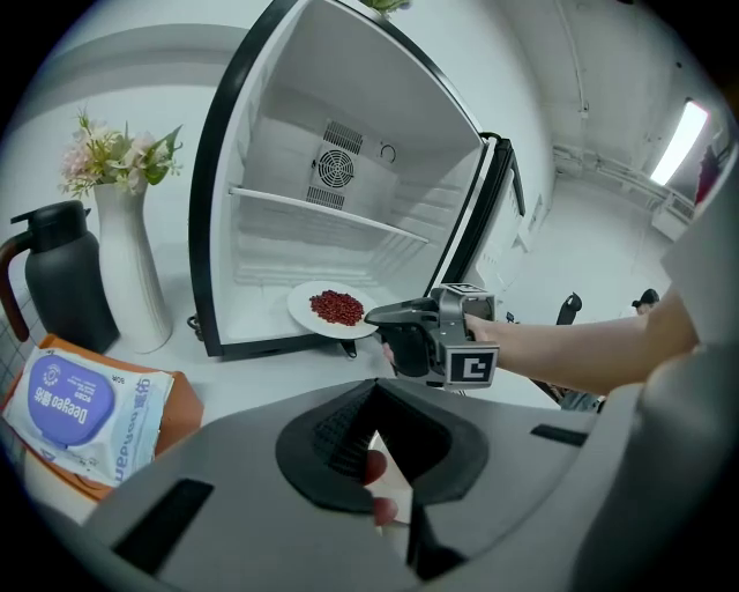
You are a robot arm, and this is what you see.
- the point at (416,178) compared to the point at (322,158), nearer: point at (322,158)
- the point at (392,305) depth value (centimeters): 26.0
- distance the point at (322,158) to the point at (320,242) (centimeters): 18.6
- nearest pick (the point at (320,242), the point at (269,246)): point at (269,246)
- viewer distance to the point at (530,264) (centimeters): 233.0
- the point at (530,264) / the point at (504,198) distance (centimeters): 318.8
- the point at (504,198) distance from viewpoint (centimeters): 28.2
